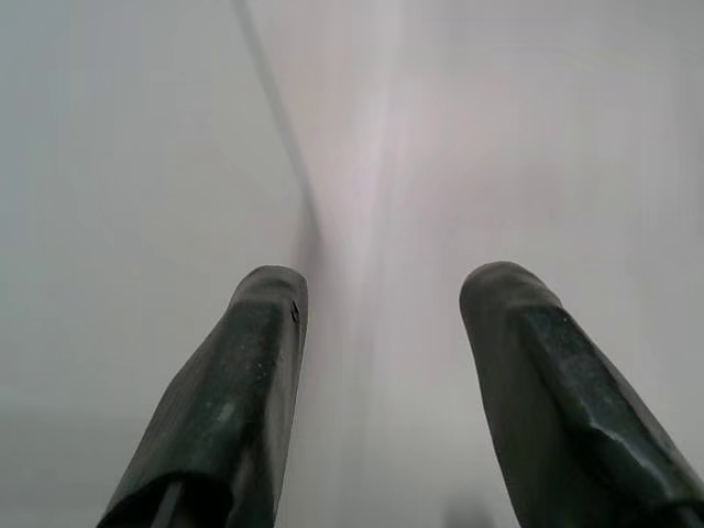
1. Checking: how far is the spot at pixel <568, 122> from my camera right now in metres? Answer in a sentence.
Its depth is about 0.889 m.
2. please estimate depth for the spot at pixel <486, 158>
[metres] Answer in a sentence.
That's 0.881 m.
3. From where this photo was taken, how far away is the spot at pixel <490, 140> in metres? Answer in a sentence.
Its depth is about 0.898 m.
4. Depth reading at the spot at pixel <603, 221> in metres? Tell me briefly.
Close to 0.810 m.
